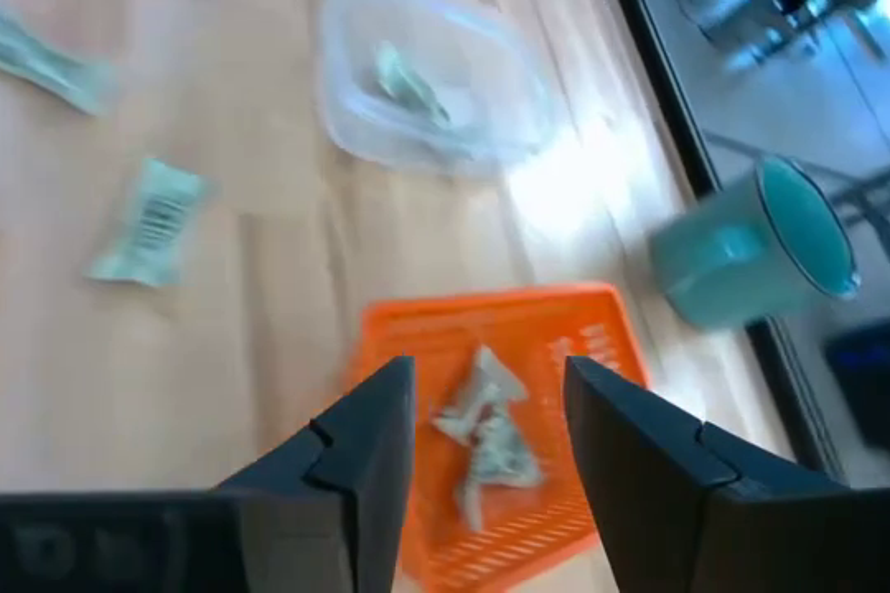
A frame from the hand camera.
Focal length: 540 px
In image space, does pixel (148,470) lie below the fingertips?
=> yes
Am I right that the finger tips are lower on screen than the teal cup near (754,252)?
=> yes
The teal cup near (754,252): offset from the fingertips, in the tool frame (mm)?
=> right: 181 millimeters, down: 39 millimeters, forward: 233 millimeters
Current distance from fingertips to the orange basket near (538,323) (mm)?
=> ~190 millimeters
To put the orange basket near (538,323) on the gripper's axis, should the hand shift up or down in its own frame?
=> down
